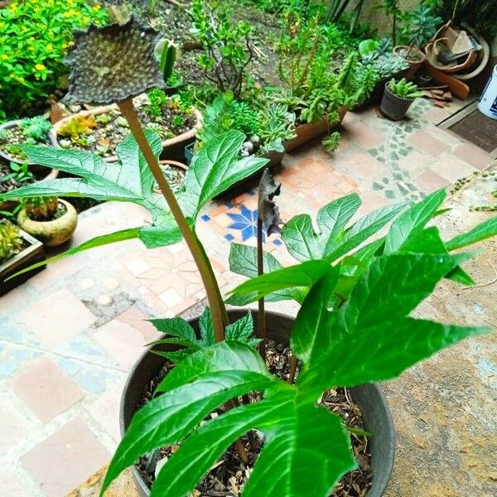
| the pot rim near x=365, y=386 camera distance (mm) | 729 |
| true distance the spot at pixel x=495, y=424 to the pot rim near x=365, y=386 (mm) | 244 |
| range to the spot at pixel x=354, y=306 (mm) | 512 |
| shallower of the spot at pixel x=495, y=424 and the spot at pixel x=31, y=413 | spot at pixel x=495, y=424 |
| sensor-to-spot at pixel x=242, y=251 distance (mm) | 705 |
